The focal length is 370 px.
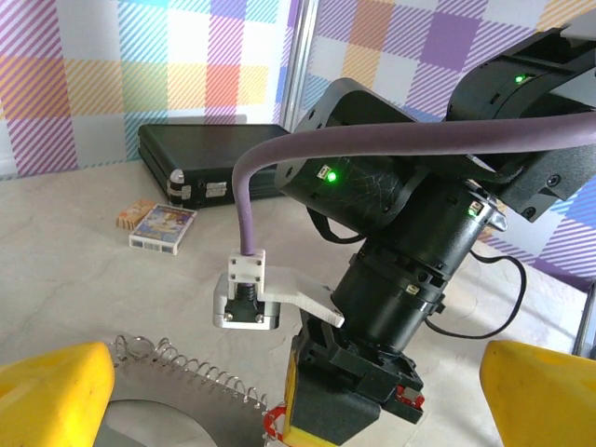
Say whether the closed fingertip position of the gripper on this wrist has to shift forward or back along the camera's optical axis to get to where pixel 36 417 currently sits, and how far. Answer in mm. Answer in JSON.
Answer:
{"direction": "back", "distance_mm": 24}

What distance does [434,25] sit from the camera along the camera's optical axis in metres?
0.689

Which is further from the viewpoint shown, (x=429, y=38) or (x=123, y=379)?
(x=429, y=38)

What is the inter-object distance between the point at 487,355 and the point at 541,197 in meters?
0.121

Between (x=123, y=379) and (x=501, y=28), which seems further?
(x=501, y=28)

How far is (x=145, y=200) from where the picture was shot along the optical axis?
53.4 cm

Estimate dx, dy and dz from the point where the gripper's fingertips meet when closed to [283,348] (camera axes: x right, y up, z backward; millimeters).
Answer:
(-10, -90, -275)

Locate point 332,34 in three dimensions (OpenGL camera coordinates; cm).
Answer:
(9.2, 43.6, -83.6)

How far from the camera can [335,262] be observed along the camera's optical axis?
1.687 ft

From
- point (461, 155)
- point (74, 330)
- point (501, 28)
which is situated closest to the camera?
point (461, 155)

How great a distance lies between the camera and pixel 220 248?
1.612 feet

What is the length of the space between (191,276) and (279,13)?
65.9 cm

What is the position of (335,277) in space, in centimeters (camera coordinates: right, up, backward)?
(5.7, -6.9, -48.7)

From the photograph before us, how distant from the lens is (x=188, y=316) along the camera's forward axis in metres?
0.381

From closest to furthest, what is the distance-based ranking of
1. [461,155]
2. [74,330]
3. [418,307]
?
[461,155], [418,307], [74,330]

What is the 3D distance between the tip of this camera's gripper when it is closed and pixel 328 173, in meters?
0.106

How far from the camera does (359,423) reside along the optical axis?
8.85 inches

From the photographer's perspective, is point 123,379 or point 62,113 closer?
point 123,379

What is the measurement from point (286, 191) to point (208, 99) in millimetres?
659

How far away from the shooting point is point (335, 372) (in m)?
0.224

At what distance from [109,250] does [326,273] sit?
0.902ft

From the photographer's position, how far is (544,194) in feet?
0.577

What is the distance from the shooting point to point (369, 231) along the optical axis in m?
0.202

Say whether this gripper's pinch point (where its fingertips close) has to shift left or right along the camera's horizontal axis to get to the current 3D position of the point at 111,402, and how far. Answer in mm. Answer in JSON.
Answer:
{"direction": "left", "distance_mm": 146}

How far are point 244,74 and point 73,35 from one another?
0.354 metres

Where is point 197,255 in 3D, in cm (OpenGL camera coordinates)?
(-12.1, -4.0, -46.9)

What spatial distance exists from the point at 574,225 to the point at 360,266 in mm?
593
